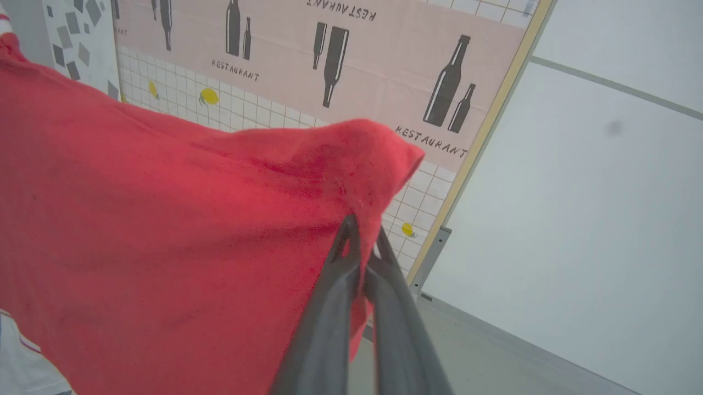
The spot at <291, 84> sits 74cm from the camera.
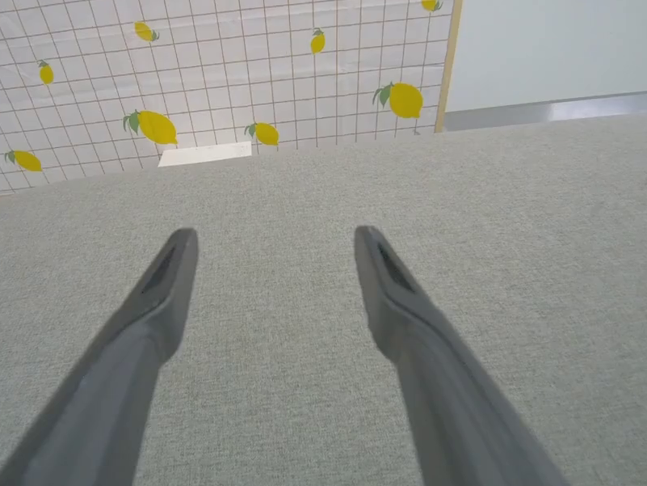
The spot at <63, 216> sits 36cm from the camera.
